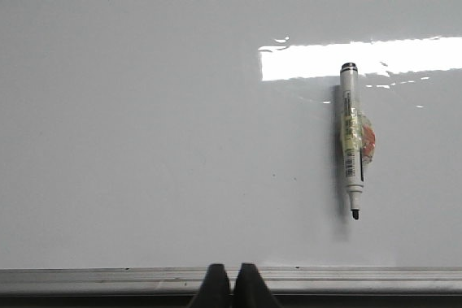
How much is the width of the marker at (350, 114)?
about 1.6 centimetres

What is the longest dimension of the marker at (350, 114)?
about 13.4 centimetres

